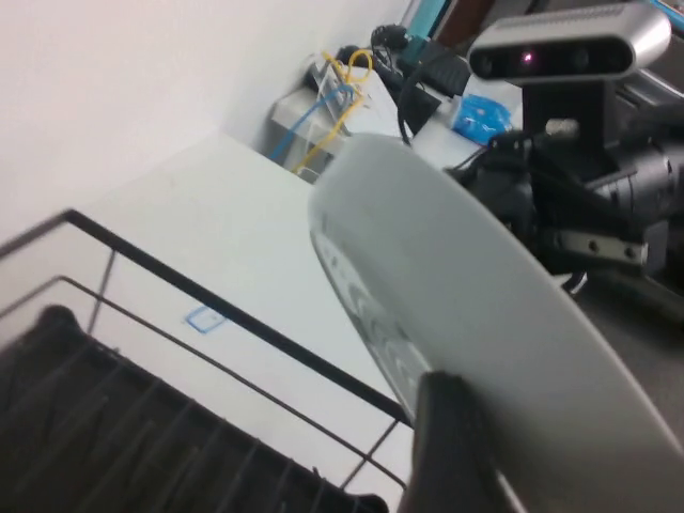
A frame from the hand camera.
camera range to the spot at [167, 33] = 60.6 cm
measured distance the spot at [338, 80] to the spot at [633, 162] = 96.0 cm
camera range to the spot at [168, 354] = 61.0 cm
